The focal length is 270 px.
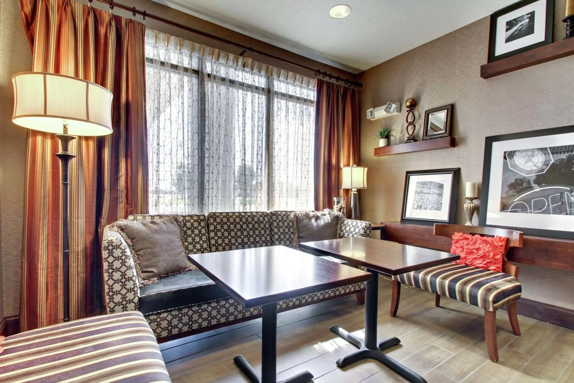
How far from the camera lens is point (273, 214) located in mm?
2822

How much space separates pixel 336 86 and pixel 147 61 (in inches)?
88.6

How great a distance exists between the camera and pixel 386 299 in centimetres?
264

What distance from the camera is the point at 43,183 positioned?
1.91m

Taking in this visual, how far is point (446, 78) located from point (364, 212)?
185 cm

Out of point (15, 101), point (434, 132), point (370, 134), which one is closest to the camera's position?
point (15, 101)

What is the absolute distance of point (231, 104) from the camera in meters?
2.82

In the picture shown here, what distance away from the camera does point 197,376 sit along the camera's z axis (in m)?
1.51

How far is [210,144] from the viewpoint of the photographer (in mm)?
2699

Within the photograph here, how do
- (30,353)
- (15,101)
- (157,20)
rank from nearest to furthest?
1. (30,353)
2. (15,101)
3. (157,20)

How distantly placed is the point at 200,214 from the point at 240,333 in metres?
1.13

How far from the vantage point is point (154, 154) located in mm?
2408

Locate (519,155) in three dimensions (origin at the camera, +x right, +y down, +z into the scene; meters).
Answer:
(2.00, -0.31, 2.36)

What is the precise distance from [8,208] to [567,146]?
4.15 meters

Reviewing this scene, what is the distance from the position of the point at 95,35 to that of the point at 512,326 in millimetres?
3797

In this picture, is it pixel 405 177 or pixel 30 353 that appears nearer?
pixel 30 353

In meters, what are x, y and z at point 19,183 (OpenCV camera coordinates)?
(-1.92, -0.06, 1.96)

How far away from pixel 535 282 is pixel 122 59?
390 centimetres

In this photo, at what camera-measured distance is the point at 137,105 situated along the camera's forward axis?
2287 millimetres

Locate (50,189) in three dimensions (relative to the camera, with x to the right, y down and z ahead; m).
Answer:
(-1.66, -0.02, 1.93)

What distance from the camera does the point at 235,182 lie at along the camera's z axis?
2846mm

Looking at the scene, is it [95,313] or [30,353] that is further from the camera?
[95,313]
